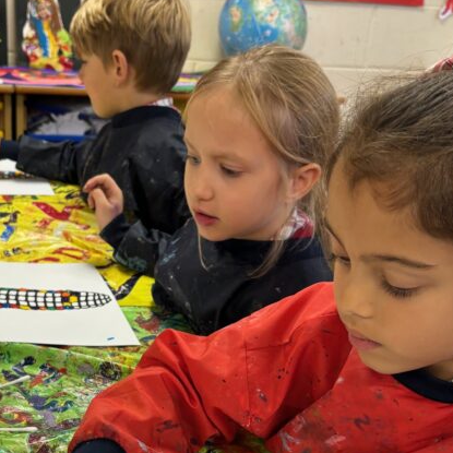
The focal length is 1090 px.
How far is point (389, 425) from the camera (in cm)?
104.1
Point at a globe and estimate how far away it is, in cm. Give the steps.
Pixel: (262, 18)
Endpoints: (219, 24), (305, 10)
Size in pixels = √((305 - 219)² + (24 - 10)²) = 87 px
True size ≈ 25.4 cm
Depth = focal length × true size / size in pixels = 1090 × 25.4 / 87 = 318.2 cm
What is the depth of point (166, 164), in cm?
175.8
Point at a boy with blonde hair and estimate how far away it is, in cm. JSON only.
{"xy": [129, 103], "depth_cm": 185.5}
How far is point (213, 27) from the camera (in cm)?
336.6
